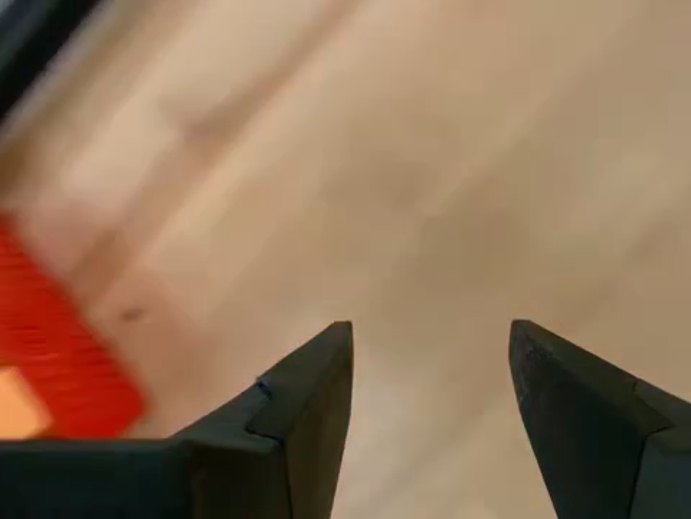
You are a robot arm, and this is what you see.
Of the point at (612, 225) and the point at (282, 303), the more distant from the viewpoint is the point at (282, 303).
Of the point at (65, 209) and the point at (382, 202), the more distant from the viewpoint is the point at (65, 209).
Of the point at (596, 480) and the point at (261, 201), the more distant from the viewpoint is the point at (261, 201).
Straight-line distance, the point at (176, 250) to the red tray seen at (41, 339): 2.5 inches.
